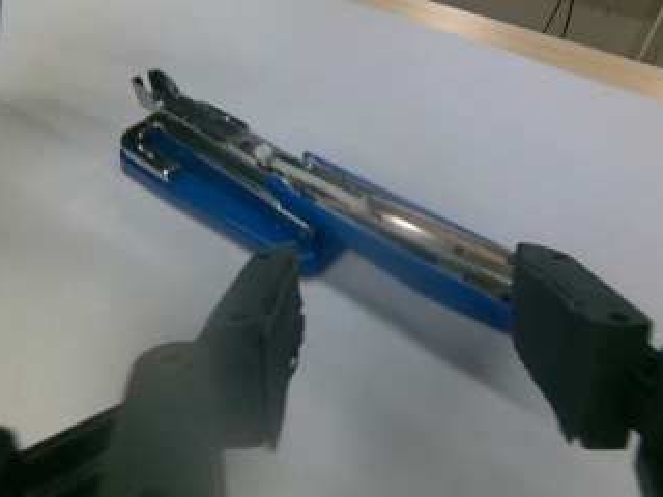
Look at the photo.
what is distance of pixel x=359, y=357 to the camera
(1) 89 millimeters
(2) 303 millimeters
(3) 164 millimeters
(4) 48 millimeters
(3)
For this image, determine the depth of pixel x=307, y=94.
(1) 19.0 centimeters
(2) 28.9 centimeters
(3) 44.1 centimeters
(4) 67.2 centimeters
(2)
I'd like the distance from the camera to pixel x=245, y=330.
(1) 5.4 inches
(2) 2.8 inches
(2)
